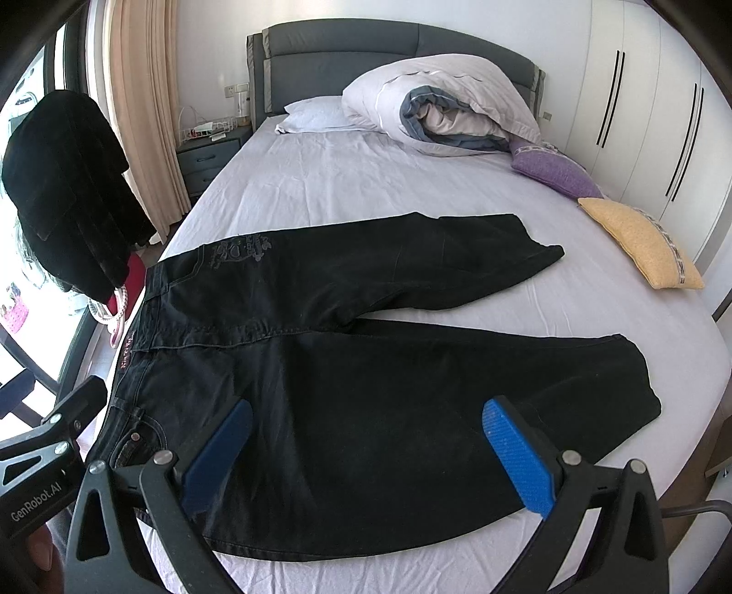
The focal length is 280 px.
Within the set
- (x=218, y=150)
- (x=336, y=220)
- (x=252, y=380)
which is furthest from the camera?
(x=218, y=150)

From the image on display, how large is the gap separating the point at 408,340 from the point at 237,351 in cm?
19.0

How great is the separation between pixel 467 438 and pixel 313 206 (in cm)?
50.9

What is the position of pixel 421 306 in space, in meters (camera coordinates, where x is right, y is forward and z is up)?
(0.066, 0.345, 0.010)

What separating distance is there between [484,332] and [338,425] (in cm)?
20.2

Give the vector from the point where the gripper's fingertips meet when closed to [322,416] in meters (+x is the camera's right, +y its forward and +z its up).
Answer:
(-0.043, 0.117, -0.058)

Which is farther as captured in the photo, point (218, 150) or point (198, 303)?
point (218, 150)

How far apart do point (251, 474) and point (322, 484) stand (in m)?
0.06

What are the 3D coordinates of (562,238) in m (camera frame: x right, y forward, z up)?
(0.458, 0.532, 0.179)

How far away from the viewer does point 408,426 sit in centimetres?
24.6

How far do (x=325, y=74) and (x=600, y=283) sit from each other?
179.0 cm

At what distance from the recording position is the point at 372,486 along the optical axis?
0.21 meters

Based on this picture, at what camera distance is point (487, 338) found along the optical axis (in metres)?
0.32

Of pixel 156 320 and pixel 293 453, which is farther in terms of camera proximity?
pixel 156 320

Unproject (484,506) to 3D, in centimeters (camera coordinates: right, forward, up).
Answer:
(10.5, 19.4, -17.3)

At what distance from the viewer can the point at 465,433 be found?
0.793 feet

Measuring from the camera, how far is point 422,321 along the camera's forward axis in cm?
34.8

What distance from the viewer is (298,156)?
0.76 m

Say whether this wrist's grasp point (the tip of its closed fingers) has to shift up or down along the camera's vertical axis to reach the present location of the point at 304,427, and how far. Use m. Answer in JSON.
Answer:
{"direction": "down", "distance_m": 0.067}

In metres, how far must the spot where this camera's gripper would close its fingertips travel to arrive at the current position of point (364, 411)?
0.14

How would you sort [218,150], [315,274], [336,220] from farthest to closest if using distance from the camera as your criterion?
1. [218,150]
2. [336,220]
3. [315,274]

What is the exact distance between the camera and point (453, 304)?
359 millimetres

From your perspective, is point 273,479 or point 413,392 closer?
point 273,479

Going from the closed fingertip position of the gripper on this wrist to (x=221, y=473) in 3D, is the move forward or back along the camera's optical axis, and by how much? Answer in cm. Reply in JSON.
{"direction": "back", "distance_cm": 5.3}

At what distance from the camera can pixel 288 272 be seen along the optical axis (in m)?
0.37

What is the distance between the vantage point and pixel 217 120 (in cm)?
143.7

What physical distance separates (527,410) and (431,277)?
21.5 cm
